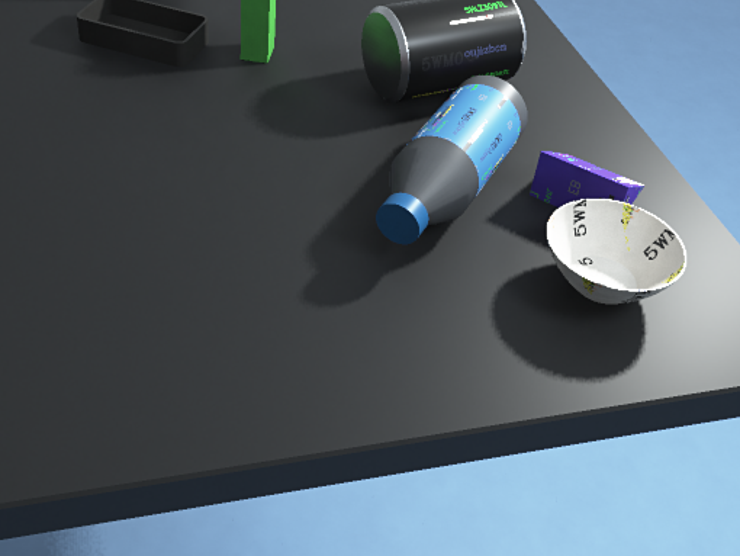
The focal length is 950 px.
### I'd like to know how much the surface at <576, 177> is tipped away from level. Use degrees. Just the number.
90

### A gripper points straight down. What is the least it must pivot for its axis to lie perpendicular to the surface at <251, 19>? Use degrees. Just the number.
90

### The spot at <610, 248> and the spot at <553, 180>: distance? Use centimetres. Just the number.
6

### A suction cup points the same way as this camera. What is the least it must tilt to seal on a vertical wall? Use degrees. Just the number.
44

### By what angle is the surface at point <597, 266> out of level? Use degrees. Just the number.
0

